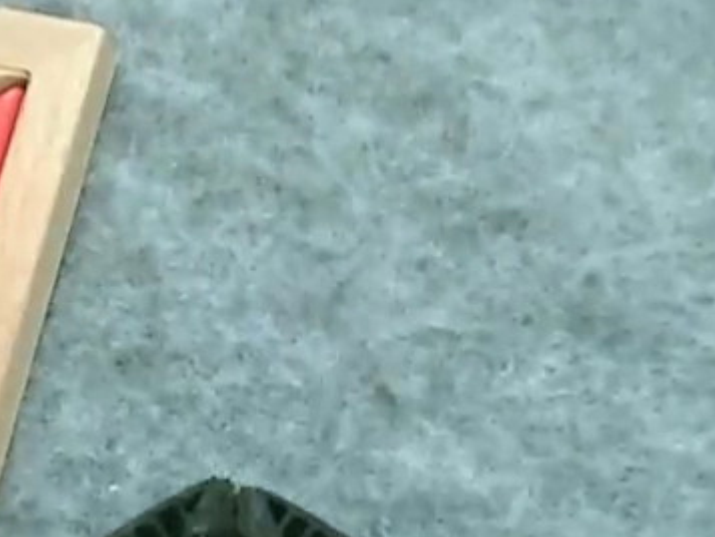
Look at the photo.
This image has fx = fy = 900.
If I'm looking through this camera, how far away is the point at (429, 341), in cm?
about 13.8 centimetres
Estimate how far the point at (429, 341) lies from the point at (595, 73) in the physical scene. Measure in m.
about 0.051 metres
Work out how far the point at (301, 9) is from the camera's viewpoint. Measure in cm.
about 15.2 centimetres
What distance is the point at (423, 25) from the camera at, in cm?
about 15.2 centimetres
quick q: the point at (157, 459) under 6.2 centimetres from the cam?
nope
